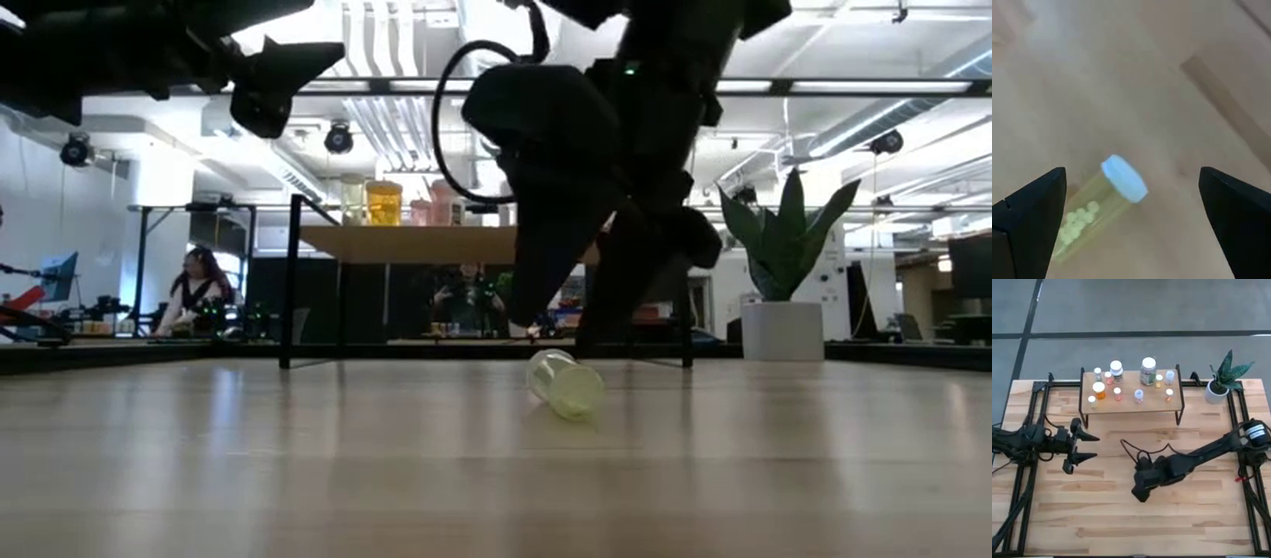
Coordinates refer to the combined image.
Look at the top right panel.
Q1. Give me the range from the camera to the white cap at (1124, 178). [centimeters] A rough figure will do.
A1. 14 centimeters

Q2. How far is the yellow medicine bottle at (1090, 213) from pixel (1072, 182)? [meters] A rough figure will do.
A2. 0.02 meters

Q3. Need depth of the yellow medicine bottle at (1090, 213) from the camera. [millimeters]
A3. 147 millimeters

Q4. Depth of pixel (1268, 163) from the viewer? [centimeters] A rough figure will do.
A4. 14 centimeters

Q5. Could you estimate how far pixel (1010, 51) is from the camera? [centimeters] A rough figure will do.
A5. 15 centimeters

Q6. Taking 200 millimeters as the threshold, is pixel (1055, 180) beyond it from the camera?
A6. nope

